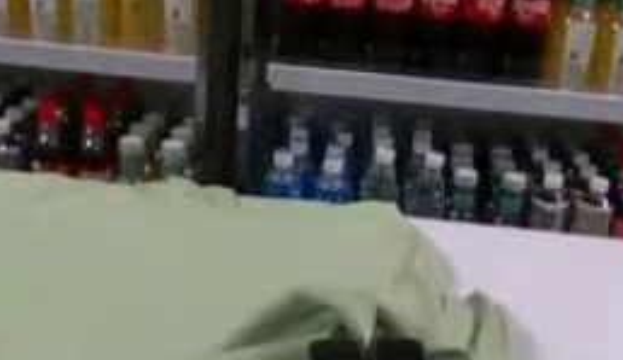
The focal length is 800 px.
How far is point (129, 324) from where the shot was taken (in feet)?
1.338

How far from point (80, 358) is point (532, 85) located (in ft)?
3.246

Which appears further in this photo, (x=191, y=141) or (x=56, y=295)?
(x=191, y=141)

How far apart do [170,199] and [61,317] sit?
6.23 inches

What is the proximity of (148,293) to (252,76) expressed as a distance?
31.71 inches

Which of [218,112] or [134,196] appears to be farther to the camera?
[218,112]

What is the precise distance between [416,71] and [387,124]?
200 millimetres

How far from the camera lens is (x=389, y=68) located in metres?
1.247

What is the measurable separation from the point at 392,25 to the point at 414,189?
0.263 meters

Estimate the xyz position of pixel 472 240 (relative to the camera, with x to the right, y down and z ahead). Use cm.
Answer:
(10.9, 4.1, 53.8)

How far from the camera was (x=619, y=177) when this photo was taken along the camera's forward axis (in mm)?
1283

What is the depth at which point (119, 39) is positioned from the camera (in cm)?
129.2

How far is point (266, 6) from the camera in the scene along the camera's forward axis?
123.5 cm

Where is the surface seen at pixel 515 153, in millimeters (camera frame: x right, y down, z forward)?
(364, -48, 1412)

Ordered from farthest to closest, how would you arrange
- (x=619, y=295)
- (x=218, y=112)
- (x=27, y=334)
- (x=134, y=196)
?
(x=218, y=112) > (x=134, y=196) > (x=619, y=295) > (x=27, y=334)

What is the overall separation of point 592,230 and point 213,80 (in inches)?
25.47

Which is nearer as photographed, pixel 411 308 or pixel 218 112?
pixel 411 308

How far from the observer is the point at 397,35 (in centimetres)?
125.5

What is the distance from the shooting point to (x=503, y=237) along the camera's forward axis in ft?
1.777

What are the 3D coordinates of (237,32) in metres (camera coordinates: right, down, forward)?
(-0.106, -0.214, 1.173)

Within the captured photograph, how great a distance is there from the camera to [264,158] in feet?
4.332

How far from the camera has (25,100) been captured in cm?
147.2

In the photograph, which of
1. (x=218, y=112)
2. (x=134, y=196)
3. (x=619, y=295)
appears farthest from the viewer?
(x=218, y=112)
